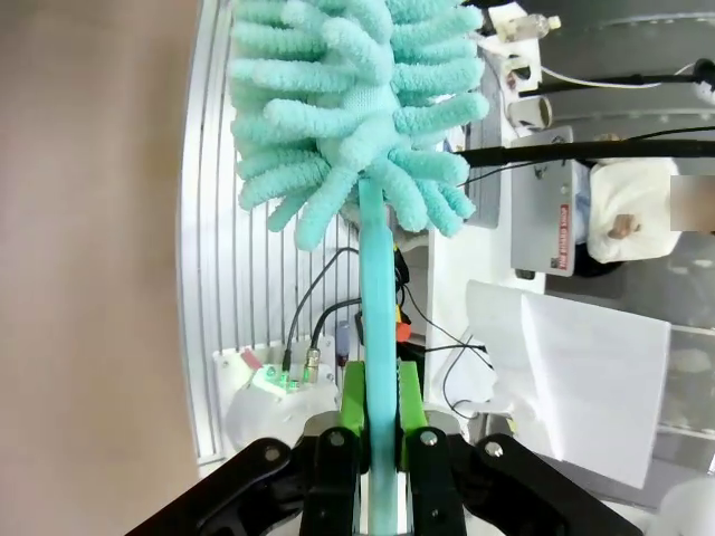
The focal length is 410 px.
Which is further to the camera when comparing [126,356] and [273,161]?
[126,356]

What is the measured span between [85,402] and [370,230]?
0.41 meters

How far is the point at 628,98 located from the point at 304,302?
88.14 inches

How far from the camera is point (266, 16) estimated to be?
104 millimetres

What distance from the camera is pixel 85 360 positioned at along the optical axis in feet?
1.17

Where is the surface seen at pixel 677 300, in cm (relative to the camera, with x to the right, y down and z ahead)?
(176.9, 14.7, 175.1)

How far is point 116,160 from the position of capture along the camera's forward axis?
1.189ft

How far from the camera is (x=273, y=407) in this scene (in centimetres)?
58.1

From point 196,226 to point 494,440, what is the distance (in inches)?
22.22

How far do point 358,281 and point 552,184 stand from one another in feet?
1.66

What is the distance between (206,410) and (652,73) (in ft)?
8.46

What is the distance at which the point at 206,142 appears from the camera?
0.56 m

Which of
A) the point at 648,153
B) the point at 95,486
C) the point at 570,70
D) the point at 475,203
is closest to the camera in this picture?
the point at 648,153

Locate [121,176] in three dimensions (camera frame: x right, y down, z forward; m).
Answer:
(-0.250, -0.103, 0.368)

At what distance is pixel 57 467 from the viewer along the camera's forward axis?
32.6cm

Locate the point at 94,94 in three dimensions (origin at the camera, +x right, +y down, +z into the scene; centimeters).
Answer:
(-27.7, -18.9, 33.1)

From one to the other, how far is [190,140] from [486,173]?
64.6 cm

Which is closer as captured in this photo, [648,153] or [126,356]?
[648,153]

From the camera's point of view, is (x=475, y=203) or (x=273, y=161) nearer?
(x=273, y=161)

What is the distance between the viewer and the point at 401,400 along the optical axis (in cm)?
12.0

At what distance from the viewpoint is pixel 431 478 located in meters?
0.08

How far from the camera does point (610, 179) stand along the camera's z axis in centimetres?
136.1

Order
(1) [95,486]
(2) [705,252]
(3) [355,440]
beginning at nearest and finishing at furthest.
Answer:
(3) [355,440] → (1) [95,486] → (2) [705,252]
